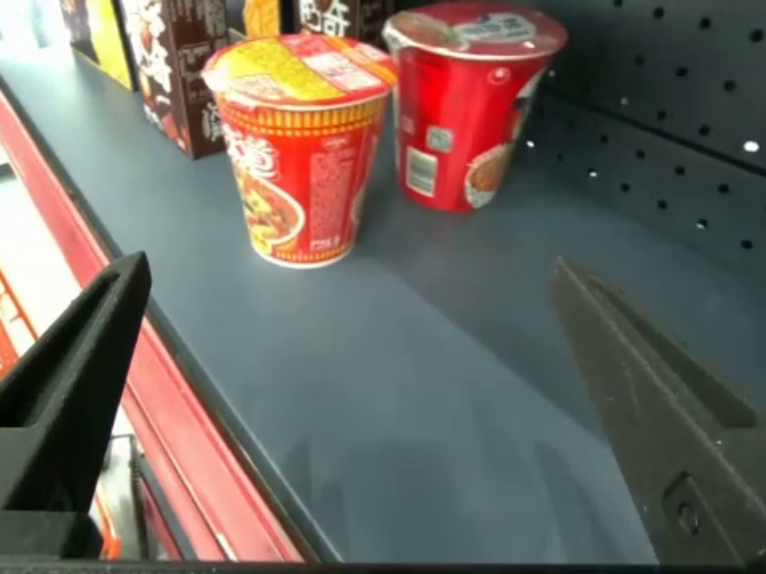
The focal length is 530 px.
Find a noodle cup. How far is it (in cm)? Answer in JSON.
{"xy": [299, 85], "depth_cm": 25.4}
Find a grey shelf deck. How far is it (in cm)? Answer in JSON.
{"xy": [380, 365], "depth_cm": 26.6}
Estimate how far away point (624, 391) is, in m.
0.094
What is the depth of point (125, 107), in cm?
46.9
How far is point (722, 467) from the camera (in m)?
0.071
